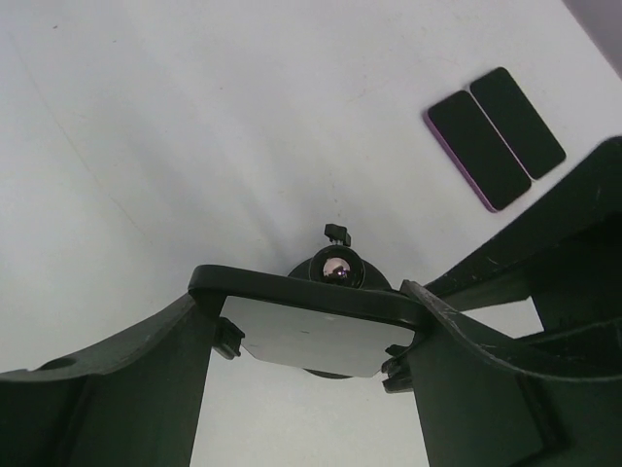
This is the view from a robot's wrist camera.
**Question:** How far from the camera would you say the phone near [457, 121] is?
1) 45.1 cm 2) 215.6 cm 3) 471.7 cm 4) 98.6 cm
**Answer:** 1) 45.1 cm

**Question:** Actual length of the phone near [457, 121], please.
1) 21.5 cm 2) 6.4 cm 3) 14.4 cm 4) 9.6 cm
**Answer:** 3) 14.4 cm

